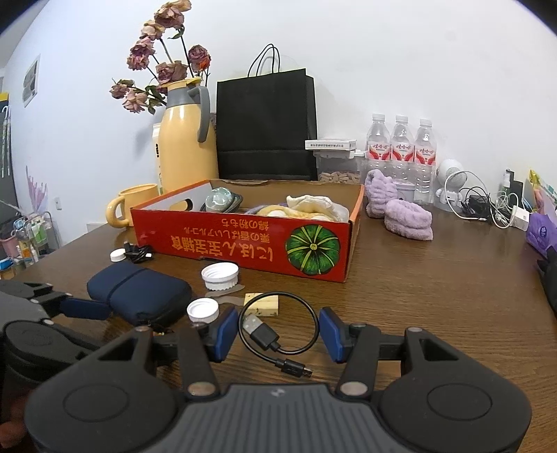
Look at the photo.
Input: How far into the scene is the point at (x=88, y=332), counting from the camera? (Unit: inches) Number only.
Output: 7.9
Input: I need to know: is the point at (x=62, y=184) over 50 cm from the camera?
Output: yep
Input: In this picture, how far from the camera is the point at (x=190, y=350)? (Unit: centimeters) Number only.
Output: 7.6
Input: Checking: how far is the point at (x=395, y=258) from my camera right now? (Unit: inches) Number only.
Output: 13.0
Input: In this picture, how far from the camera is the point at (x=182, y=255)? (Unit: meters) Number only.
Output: 0.347
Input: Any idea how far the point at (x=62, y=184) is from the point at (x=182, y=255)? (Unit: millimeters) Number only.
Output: 1450
